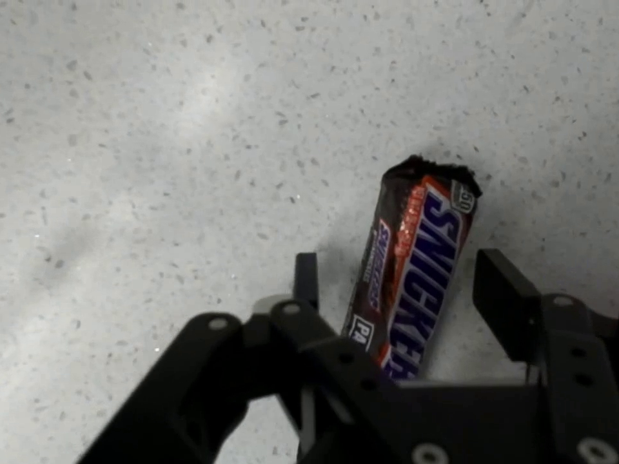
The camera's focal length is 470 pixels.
quick q: the surface at column 153, row 403 farther from cam than the surface at column 78, row 312?
No

Which has the larger distance to the camera, the chocolate bar seen at column 420, row 257 or the surface at column 570, row 79?
The surface at column 570, row 79

Camera-to-surface at column 387, row 200 range?
Roughly 161 mm

